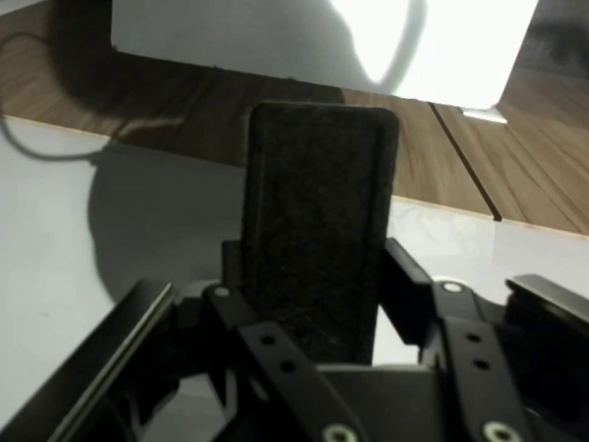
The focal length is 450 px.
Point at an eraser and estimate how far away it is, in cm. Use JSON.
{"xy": [323, 209], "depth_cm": 16.0}
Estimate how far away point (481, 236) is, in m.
0.524
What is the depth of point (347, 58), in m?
0.346
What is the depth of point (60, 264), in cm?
39.0
